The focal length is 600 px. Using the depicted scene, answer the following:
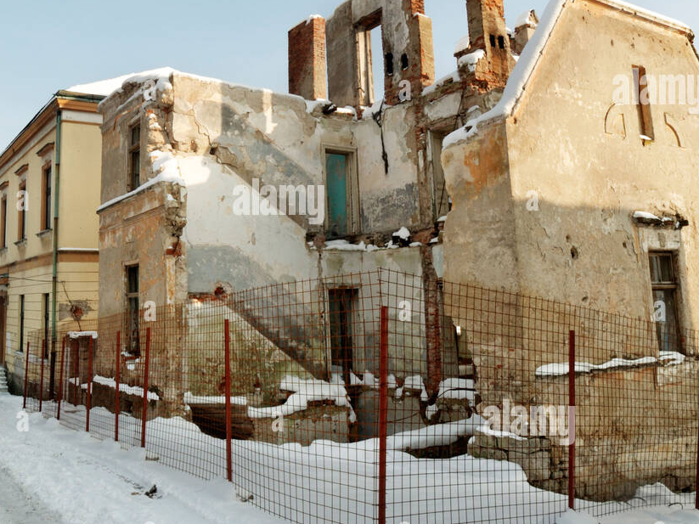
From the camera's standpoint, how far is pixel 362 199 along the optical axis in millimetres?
14765

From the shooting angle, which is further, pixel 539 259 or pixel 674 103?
pixel 674 103

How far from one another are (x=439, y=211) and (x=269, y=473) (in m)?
7.21

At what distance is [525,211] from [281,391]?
573 cm

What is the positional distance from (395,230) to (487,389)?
608 centimetres

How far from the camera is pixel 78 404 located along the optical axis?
14527 millimetres

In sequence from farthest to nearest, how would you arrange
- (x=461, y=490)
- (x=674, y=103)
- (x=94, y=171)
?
(x=94, y=171), (x=674, y=103), (x=461, y=490)

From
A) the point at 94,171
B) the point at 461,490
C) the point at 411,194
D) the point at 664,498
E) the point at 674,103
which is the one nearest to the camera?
the point at 461,490

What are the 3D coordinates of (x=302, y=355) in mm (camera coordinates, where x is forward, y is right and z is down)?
(12530, -990, 1924)

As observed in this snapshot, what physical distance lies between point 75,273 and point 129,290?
5.96 meters

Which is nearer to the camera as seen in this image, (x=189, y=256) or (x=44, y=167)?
(x=189, y=256)

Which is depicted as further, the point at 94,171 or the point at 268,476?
the point at 94,171

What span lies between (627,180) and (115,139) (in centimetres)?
1084

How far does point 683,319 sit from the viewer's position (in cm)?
1032

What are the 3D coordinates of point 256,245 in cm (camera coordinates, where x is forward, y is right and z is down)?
(1289, -203, -35)

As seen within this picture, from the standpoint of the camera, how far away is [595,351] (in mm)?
8761

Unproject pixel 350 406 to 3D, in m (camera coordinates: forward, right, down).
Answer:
(11.92, -0.02, 2.79)

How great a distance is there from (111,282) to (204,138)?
13.1 feet

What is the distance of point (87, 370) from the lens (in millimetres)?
15079

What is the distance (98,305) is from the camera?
45.3 ft

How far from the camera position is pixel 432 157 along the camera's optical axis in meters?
13.4

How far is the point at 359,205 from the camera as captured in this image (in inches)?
582

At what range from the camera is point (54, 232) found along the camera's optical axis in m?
17.8
